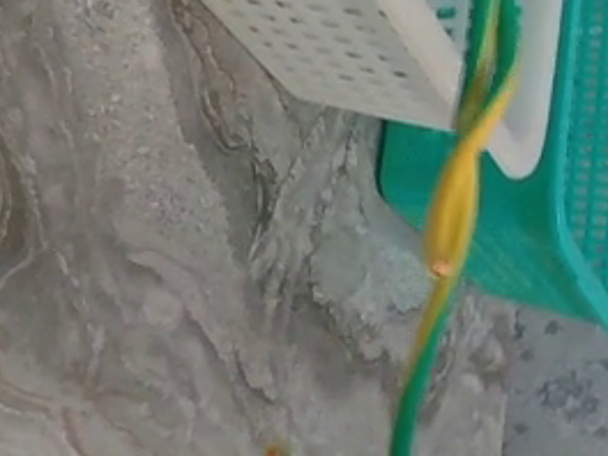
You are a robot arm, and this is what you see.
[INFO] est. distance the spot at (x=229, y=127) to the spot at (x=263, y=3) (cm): 7
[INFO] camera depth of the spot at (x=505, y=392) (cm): 71
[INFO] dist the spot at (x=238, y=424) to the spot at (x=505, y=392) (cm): 38
